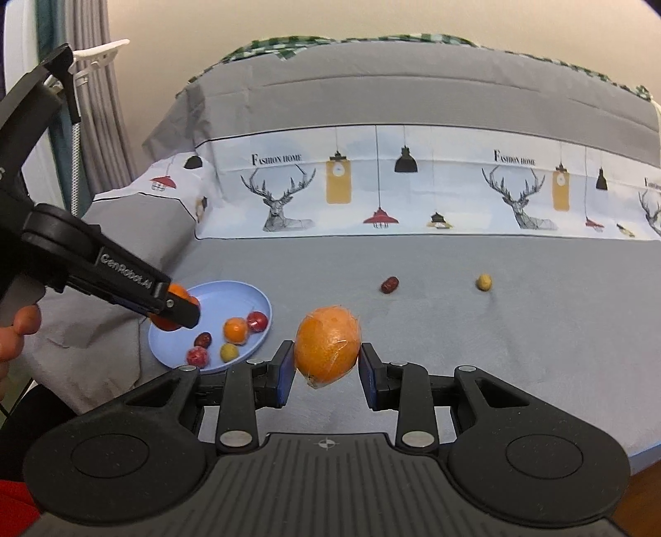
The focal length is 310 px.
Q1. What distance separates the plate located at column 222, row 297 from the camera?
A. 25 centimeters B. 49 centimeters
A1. B

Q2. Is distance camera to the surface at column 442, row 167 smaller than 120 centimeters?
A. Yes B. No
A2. A

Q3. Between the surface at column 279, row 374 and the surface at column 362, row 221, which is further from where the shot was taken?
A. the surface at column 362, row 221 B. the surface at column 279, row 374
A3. A

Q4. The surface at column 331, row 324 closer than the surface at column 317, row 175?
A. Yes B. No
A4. A

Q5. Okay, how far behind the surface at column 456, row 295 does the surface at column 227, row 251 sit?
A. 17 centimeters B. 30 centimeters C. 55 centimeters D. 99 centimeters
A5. A

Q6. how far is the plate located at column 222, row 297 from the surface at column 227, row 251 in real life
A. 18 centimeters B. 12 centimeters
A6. A

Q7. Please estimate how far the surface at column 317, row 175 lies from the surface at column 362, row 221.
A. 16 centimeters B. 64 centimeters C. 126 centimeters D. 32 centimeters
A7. A

